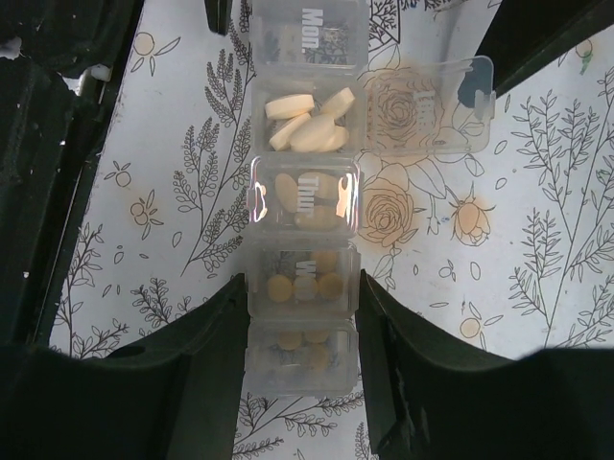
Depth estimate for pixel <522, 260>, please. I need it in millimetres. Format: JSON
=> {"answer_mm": 166}
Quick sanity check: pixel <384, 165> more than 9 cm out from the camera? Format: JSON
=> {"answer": true}
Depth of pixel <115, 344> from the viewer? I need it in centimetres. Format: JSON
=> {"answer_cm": 15.0}
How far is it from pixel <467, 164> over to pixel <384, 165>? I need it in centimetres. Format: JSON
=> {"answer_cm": 3.7}
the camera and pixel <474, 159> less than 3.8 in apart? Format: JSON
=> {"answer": false}
